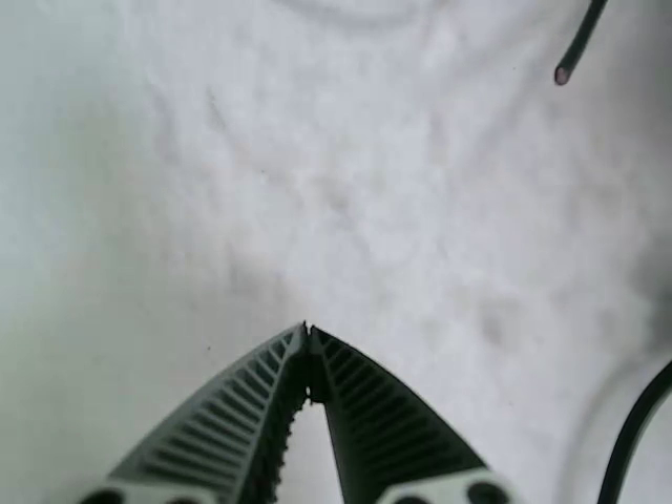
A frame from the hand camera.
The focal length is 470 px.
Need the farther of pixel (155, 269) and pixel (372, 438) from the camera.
pixel (155, 269)
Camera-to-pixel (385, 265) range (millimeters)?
153
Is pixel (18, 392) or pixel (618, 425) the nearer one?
pixel (618, 425)
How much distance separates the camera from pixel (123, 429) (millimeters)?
171
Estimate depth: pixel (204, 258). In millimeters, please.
166
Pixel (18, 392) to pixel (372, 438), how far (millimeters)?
158
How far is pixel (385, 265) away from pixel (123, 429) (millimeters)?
112
